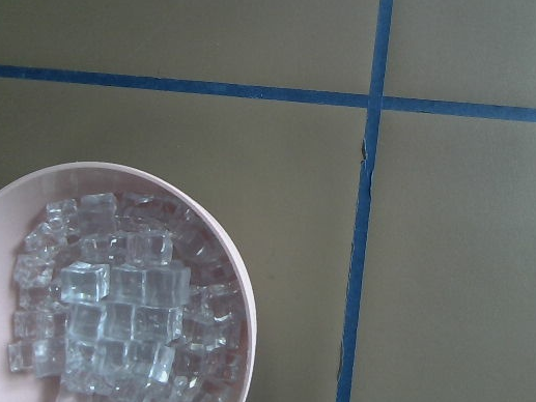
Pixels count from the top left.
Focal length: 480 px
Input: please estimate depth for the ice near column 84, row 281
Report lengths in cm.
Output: 31.7 cm
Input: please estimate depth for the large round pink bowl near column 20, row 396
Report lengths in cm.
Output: 32.6 cm
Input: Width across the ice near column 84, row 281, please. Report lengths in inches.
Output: 1.2 in
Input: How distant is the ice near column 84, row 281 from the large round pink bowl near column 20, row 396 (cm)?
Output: 9.6 cm
